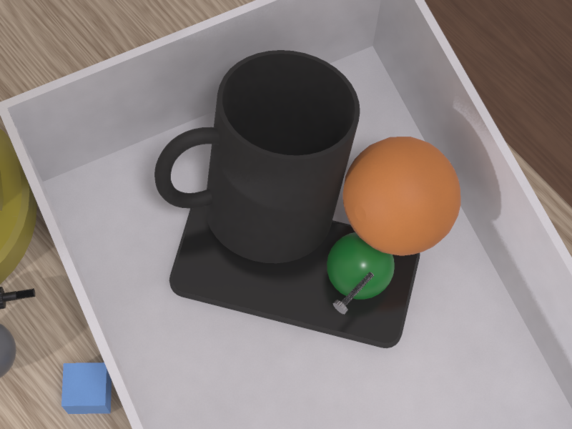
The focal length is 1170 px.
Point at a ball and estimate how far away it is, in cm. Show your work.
Location: (357, 265)
Opposite edges: (330, 251), (386, 286)
Size in pixels = √((386 − 330)² + (286 − 251)²) = 66 px
Actual size ≈ 4.1 cm
Distance from the camera = focal length × actual size / size in pixels = 1170 × 4.1 / 66 = 72.7 cm
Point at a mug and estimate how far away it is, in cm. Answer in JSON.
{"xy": [263, 184], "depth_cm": 68.8}
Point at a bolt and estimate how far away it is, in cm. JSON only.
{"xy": [352, 294], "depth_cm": 71.7}
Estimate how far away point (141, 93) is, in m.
0.742
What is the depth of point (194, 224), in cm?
77.7
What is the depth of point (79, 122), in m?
0.741
